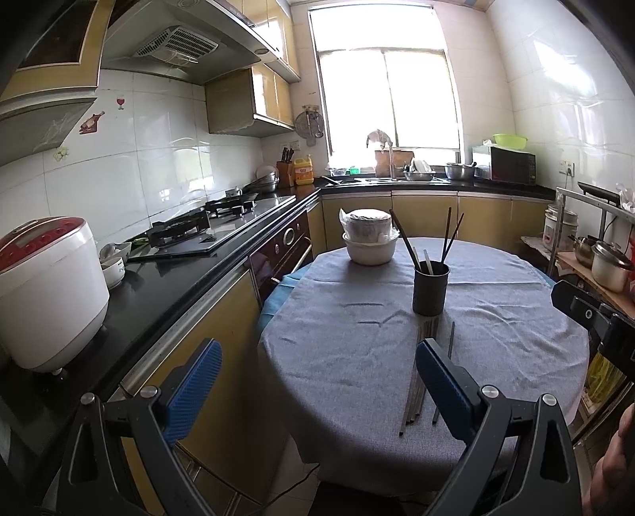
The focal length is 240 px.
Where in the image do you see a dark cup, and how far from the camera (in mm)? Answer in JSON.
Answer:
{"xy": [430, 289], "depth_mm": 464}

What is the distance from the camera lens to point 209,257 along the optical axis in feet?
1.67

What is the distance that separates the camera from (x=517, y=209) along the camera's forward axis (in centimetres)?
115.0

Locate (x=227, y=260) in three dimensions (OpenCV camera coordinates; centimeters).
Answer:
(-18.9, -2.6, 49.1)

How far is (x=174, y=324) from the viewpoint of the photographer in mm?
350

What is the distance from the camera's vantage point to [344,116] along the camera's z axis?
1701mm

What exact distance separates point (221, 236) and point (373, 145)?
1394mm

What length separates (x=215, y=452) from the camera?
1.241 ft

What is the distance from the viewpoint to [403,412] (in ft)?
0.98

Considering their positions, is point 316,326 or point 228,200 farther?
point 228,200

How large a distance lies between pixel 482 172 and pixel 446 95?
75.2 centimetres

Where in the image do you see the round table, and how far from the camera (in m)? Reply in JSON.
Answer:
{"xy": [357, 357], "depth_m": 0.418}

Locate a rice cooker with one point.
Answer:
(48,294)

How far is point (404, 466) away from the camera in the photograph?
229 millimetres

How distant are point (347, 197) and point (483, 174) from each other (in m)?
1.08

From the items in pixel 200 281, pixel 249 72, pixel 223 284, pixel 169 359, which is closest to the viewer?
pixel 169 359

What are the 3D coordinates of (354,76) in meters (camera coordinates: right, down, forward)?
(0.308, -1.627, 1.519)

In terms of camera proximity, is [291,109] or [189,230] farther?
[291,109]

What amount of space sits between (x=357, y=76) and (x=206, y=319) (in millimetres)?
2103

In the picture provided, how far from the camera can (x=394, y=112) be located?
1604 mm
